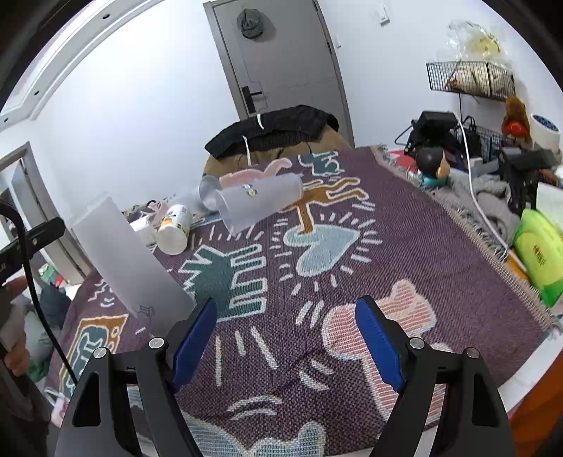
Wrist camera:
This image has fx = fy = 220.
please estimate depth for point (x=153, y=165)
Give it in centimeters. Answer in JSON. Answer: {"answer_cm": 161.2}
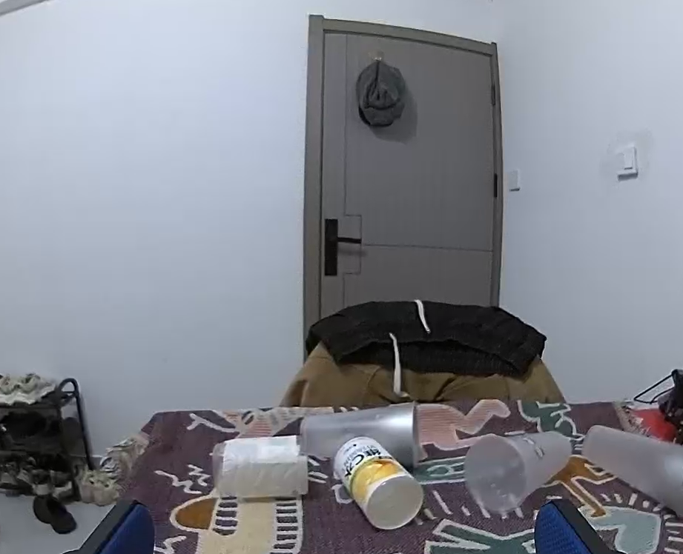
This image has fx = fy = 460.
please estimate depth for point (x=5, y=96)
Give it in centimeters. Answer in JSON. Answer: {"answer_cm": 159.5}
